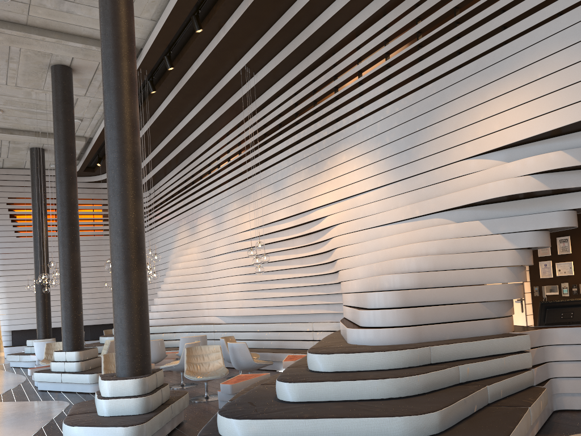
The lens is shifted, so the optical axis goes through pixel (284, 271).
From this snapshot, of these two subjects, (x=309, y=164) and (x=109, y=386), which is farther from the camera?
(x=309, y=164)

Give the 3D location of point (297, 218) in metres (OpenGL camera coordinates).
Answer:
(0.22, 0.96, -8.90)

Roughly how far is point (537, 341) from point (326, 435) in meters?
3.06

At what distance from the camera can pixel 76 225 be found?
30.4 feet

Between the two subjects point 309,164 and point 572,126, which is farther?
point 309,164

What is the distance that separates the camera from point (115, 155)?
536 cm

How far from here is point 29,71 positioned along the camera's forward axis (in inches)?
374

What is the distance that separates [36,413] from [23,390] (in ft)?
8.63

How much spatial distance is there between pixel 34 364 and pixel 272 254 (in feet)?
24.7

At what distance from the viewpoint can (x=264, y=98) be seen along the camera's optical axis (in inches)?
381

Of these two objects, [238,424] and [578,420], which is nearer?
[238,424]

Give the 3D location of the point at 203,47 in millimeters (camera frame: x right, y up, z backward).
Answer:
(-1434, 3989, -8884)

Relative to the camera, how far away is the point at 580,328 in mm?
5427

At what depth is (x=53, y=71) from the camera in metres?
9.30

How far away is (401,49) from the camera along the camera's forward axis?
904 cm

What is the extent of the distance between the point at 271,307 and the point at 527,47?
674cm

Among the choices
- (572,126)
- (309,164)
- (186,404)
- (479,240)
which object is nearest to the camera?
(572,126)

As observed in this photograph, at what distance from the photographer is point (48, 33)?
8.36 metres

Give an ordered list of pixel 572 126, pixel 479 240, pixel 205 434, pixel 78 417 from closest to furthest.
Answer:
pixel 205 434 → pixel 572 126 → pixel 78 417 → pixel 479 240

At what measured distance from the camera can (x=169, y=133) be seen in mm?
12746

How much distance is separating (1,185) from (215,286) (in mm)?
8902

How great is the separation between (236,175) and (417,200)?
5.44 meters

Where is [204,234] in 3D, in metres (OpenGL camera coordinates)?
(-2.01, 0.94, -12.52)
